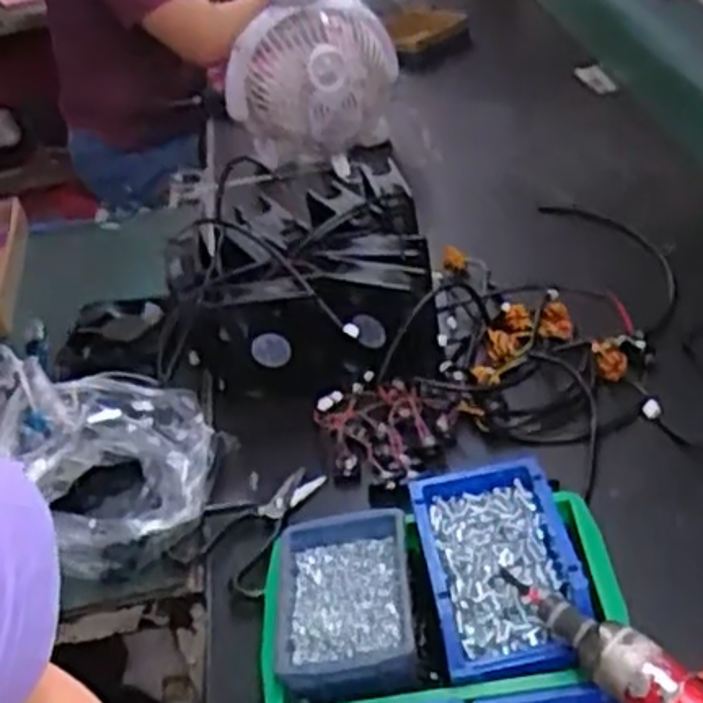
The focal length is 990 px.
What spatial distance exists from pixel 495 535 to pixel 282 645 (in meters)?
0.168

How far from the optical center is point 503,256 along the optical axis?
1.336 metres

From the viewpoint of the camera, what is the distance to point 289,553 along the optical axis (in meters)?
0.749

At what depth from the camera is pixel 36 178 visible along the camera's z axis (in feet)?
8.796

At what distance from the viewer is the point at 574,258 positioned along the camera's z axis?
1273 millimetres

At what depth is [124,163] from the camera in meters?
1.969

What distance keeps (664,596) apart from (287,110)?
3.007ft

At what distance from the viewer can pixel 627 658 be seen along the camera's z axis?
1.876 ft

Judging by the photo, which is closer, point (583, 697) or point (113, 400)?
point (583, 697)

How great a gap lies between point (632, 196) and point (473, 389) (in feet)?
1.330

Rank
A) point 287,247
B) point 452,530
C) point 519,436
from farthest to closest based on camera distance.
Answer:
point 287,247
point 519,436
point 452,530

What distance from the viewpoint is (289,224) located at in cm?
111.7

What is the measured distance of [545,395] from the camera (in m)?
0.946

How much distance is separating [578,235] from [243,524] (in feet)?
2.058

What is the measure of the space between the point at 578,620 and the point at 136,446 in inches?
18.89

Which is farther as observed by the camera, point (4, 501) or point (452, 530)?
point (452, 530)

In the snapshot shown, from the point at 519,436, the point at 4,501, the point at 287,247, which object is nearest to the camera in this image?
the point at 4,501

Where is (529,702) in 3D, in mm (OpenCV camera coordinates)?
(114, 225, 616)

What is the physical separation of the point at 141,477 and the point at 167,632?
0.158 meters

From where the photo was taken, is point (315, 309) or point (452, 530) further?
point (315, 309)

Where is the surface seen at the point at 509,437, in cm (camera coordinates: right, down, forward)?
(15.0, 8.3, 92.3)

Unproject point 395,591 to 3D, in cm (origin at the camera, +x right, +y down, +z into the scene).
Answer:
(3.3, 17.4, 70.7)

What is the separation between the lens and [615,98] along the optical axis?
1.593 m
